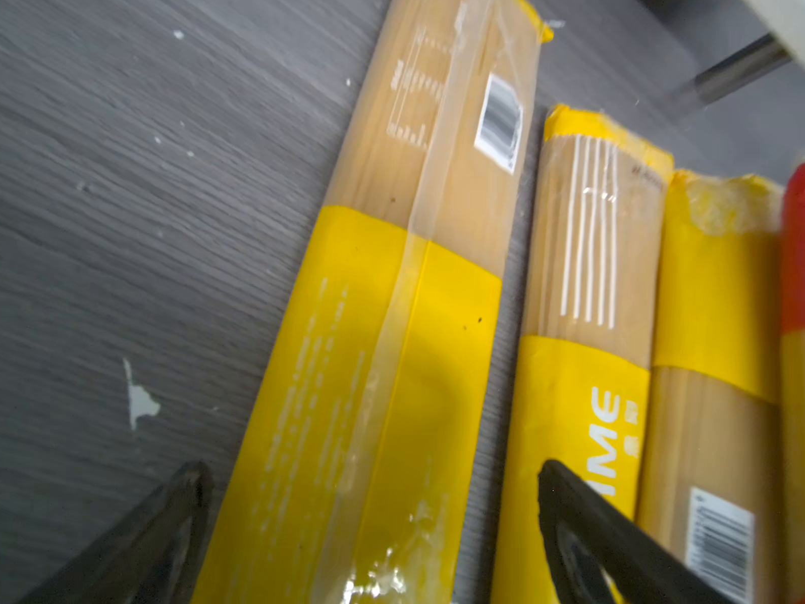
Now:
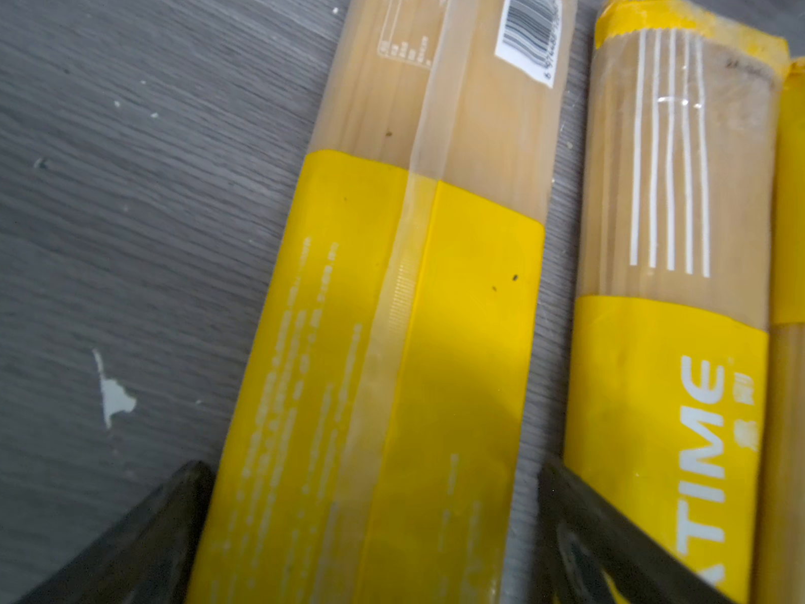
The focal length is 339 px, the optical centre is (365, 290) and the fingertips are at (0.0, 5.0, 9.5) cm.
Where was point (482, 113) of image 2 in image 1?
[462, 190]
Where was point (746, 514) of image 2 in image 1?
[628, 504]
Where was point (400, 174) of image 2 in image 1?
[401, 233]
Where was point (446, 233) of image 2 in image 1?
[431, 281]
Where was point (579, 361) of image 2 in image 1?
[521, 387]
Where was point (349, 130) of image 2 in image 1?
[361, 192]
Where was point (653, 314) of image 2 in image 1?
[574, 353]
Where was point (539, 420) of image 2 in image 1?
[488, 432]
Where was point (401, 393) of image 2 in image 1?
[393, 407]
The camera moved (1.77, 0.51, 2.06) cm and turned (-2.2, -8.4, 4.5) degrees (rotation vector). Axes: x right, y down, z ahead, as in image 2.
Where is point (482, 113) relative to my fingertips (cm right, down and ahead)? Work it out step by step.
In image 1: (462, 190)
Lens distortion: small
With the camera's turn undone = (462, 190) rotated by (2.2, 8.4, -4.5) degrees = (511, 160)
Parallax in y = 160 − 113 = 47 px
Pixels from centre = 160 − 290 = -130 px
Depth = (focal length × move down − pixels from centre × move ahead) / parallax = (339 × 0.51 − (-130) × 2.06) / 47 = (172.89 − (-267.8)) / 47 = 440.69 / 47 = 9.4 cm
Right of the camera ≈ 3.2 cm
Down from the camera ≈ -4.6 cm
From the fingertips = (right, down, depth) − fingertips = (3.2, -4.6, 9.4) − (0.0, 5.0, 9.5) = (3.2, -9.6, -0.1) cm
Between the fingers? no
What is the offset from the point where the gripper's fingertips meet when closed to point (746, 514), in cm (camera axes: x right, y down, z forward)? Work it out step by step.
In image 1: (628, 504)
Lens distortion: small, but non-square pixels can throw off triangulation
Depth ≈ 9.4 cm
Right of the camera ≈ 10.5 cm
Down from the camera ≈ 5.9 cm
From the fingertips = (right, down, depth) − fingertips = (10.5, 5.9, 9.4) − (0.0, 5.0, 9.5) = (10.5, 0.9, -0.1) cm
Between the fingers? no
